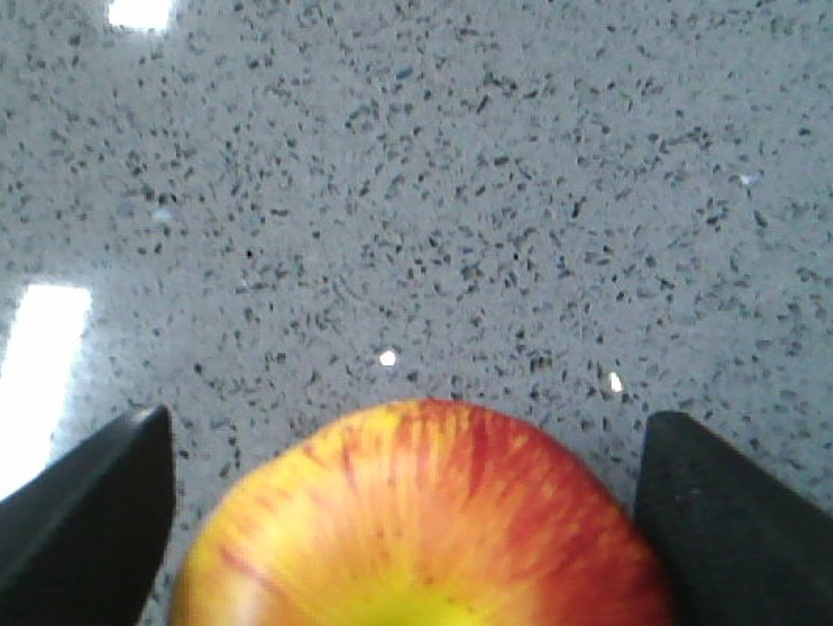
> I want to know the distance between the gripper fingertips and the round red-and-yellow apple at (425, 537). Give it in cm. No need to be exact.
3
